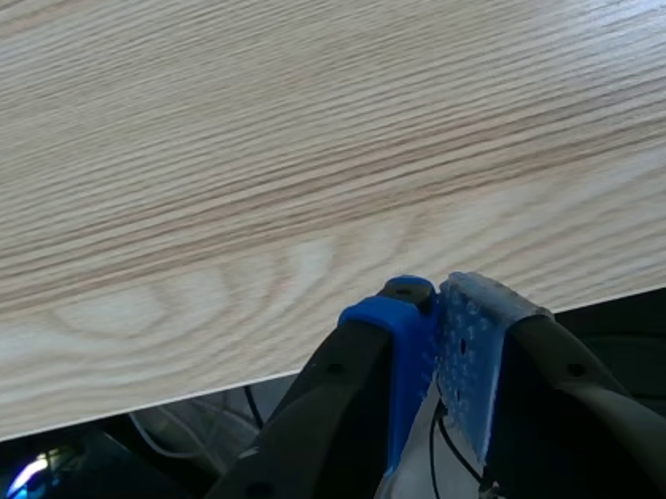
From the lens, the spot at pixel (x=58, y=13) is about 20 cm away.
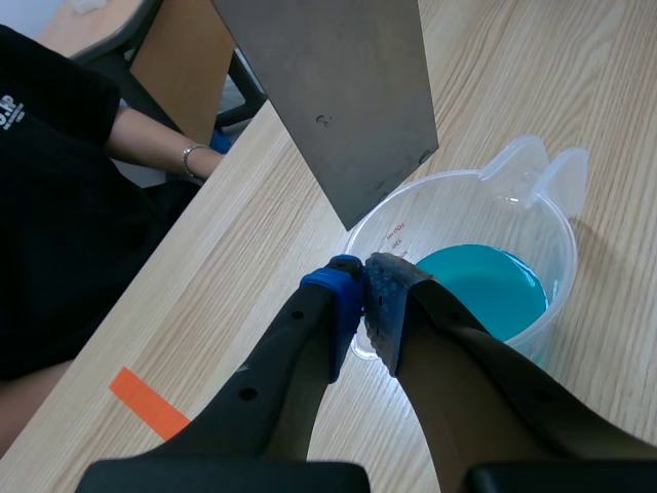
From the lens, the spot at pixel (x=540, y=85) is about 31 cm away.
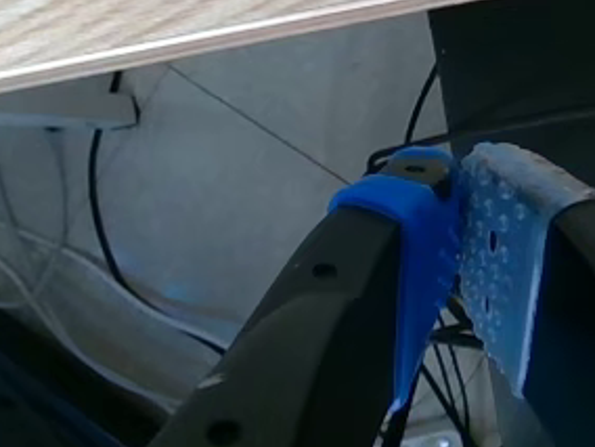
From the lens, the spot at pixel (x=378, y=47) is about 89 cm away.
